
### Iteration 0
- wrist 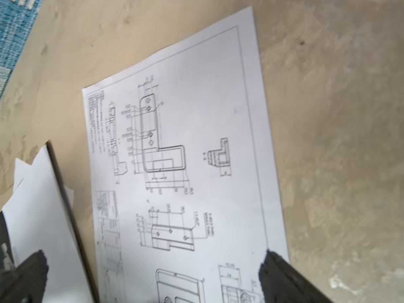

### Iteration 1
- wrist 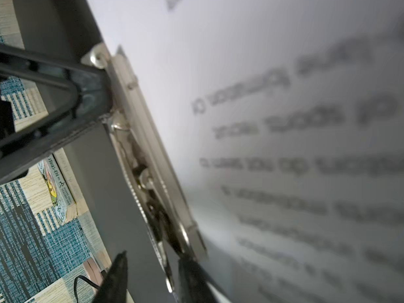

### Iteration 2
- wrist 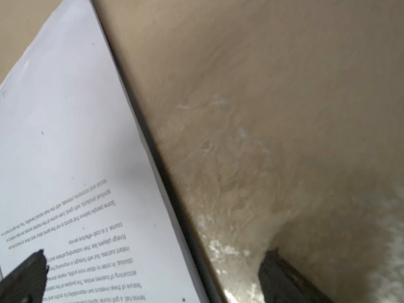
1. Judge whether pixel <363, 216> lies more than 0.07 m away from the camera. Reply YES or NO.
YES
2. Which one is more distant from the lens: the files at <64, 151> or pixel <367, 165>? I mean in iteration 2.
The files at <64, 151>
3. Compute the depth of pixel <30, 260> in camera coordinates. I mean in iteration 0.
0.074 m
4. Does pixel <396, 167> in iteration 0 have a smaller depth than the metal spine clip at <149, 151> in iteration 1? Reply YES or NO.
NO
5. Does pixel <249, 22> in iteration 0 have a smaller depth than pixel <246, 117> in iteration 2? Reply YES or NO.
NO
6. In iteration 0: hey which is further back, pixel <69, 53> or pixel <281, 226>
Pixel <69, 53>
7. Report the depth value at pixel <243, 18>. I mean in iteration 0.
0.173 m
